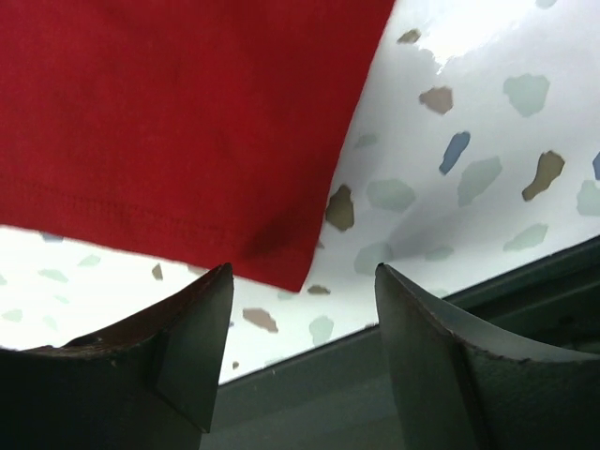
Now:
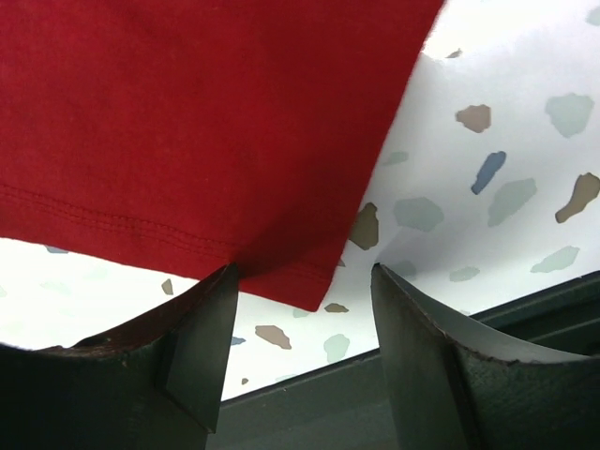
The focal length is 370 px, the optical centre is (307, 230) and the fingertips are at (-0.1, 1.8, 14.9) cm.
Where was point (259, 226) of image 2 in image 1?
[241, 210]
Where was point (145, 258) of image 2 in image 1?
[135, 242]
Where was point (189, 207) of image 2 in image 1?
[176, 193]
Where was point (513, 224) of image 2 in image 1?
[482, 203]
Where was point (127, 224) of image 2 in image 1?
[116, 210]
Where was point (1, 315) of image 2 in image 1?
[0, 303]
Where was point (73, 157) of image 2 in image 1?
[63, 147]
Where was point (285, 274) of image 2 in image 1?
[267, 256]
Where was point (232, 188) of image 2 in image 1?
[215, 174]
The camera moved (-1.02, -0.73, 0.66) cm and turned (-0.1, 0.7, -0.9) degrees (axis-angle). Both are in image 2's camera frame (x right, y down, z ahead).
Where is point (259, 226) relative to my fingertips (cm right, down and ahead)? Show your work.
In image 1: (241, 210)
Lens distortion: small
With the camera's turn undone = (241, 210) rotated by (0.1, -0.7, 0.9) degrees = (237, 208)
Shift in x = 237 - 259 = -22 px
Pixels from centre = 237 - 307 = -70 px
Depth = (focal length * move right - pixels from centre * move ahead) / shift = (370 * (-1.02) - (-70) * 0.66) / (-22) = (-377.4 - (-46.2)) / (-22) = -331.2 / (-22) = 15.1 cm
Right of the camera = (x - centre x) * depth / focal length = (259 - 307) * 15.1 / 370 = -2.0 cm
Down from the camera = (y - centre y) * depth / focal length = (226 - 230) * 15.1 / 370 = -0.2 cm
Offset = (right, down, depth) - fingertips = (-2.0, -0.2, 15.1) - (-0.1, 1.8, 14.9) = (-1.9, -2.0, 0.2) cm
Between the fingers? no
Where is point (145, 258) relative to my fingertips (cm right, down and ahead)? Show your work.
In image 1: (135, 242)
Lens distortion: small
With the camera's turn undone = (135, 242) rotated by (0.1, -0.7, 0.9) degrees = (129, 239)
Shift in y = 239 - 258 = -19 px
Pixels from centre = 239 - 230 = 9 px
Depth = (focal length * move down - pixels from centre * move ahead) / shift = (370 * (-0.73) - 9 * 0.66) / (-19) = (-270.1 - 5.94) / (-19) = -276.04 / (-19) = 14.5 cm
Right of the camera = (x - centre x) * depth / focal length = (145 - 307) * 14.5 / 370 = -6.3 cm
Down from the camera = (y - centre y) * depth / focal length = (258 - 230) * 14.5 / 370 = 1.1 cm
Offset = (right, down, depth) - fingertips = (-6.3, 1.1, 14.5) - (-0.1, 1.8, 14.9) = (-6.2, -0.7, -0.4) cm
Between the fingers? no
